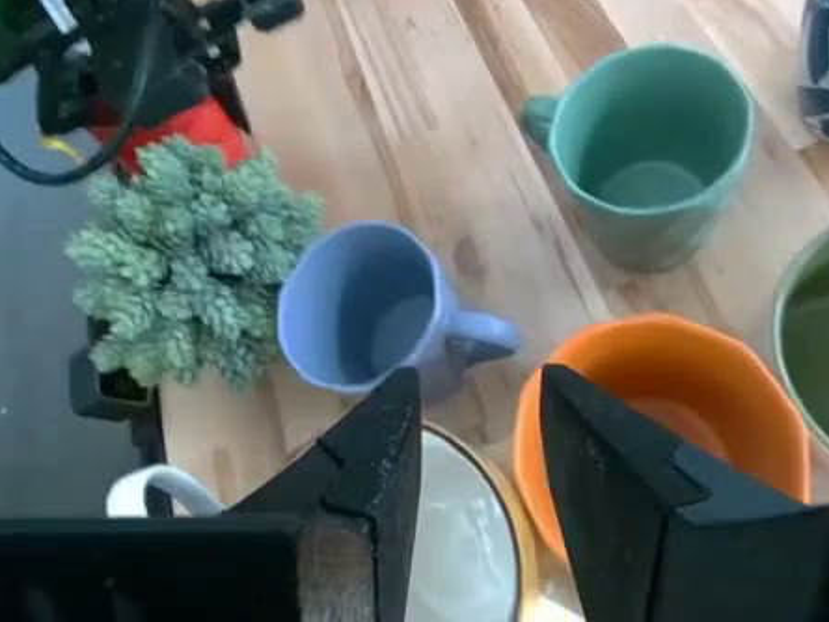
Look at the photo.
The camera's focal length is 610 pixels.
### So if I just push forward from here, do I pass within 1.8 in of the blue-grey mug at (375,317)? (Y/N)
N

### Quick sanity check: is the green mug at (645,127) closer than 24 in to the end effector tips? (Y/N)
Y

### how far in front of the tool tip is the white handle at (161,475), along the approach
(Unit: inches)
4.8 in

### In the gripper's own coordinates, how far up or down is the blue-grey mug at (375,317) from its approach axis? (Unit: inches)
3.8 in down

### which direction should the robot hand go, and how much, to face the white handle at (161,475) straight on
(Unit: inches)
5.0 in left, 4.5 in down

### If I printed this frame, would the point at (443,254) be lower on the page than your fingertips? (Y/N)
N

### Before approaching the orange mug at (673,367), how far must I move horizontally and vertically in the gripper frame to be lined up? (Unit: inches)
3.2 in right, 2.1 in down

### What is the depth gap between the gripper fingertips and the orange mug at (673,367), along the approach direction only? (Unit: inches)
4.2 in

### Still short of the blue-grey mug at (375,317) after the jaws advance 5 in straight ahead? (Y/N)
Y

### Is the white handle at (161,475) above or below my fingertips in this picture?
below

